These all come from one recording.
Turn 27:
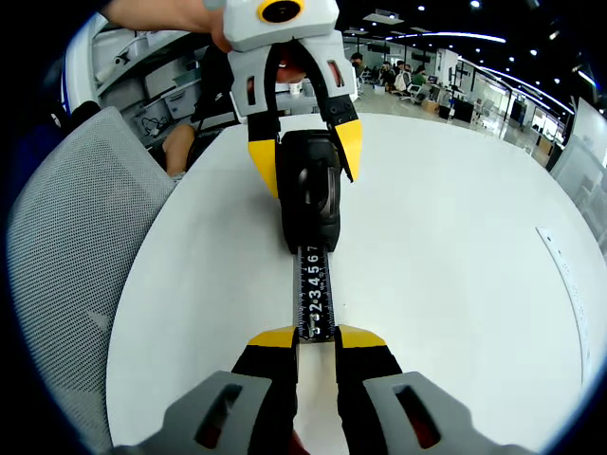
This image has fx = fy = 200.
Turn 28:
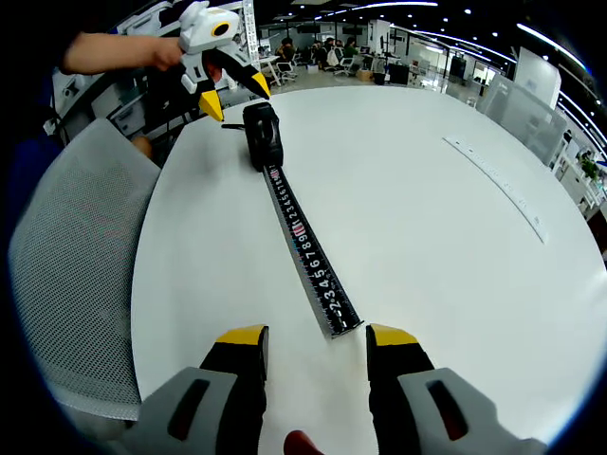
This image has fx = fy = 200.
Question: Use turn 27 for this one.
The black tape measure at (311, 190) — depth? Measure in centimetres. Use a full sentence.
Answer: The black tape measure at (311, 190) has a depth from the camera of 13.6 cm.

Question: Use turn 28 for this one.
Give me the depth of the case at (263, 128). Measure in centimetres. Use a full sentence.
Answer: The camera sees the case at (263, 128) at a depth of 23.1 cm.

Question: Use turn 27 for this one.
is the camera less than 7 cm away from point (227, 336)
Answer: nope

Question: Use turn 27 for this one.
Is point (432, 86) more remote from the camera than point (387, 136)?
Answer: yep

